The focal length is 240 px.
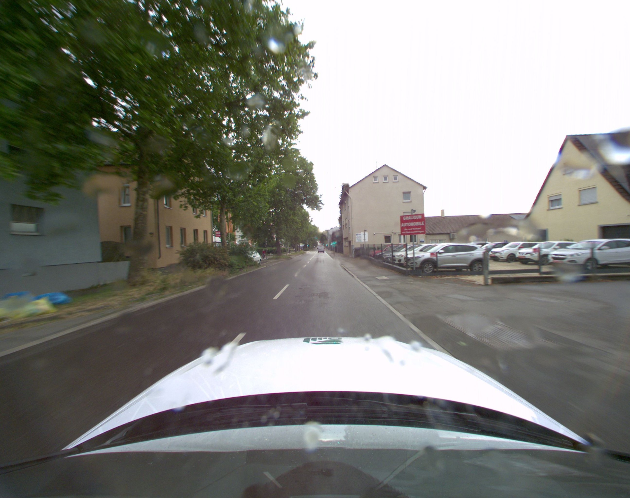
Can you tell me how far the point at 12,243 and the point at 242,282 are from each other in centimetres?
850

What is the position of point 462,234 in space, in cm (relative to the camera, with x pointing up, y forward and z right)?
(193, 3452, 2098)

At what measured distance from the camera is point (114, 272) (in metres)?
13.4

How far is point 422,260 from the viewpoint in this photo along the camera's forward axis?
12.6 meters

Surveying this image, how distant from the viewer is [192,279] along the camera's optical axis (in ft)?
31.9

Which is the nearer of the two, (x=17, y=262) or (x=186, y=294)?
(x=186, y=294)

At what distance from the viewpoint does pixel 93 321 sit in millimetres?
5065

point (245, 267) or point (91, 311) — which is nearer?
point (91, 311)

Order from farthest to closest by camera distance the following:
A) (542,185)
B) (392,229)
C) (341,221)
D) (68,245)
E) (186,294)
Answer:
(341,221), (392,229), (542,185), (68,245), (186,294)

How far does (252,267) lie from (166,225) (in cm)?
727

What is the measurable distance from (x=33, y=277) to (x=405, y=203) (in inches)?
1342

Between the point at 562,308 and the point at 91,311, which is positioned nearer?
the point at 562,308

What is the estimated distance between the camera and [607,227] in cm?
1776

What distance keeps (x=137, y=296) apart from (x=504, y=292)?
11.0 meters

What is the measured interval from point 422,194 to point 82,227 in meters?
34.3

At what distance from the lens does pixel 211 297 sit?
7706 mm

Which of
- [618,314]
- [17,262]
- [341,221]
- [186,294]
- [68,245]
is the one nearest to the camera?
[618,314]

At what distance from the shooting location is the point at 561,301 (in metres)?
5.81

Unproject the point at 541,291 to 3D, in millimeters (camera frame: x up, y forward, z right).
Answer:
(-1344, 7236, 6815)

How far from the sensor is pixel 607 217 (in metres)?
17.5

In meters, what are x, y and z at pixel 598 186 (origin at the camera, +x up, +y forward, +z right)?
(4.61, 18.01, 21.33)

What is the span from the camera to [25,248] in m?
9.33

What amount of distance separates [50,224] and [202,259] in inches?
244
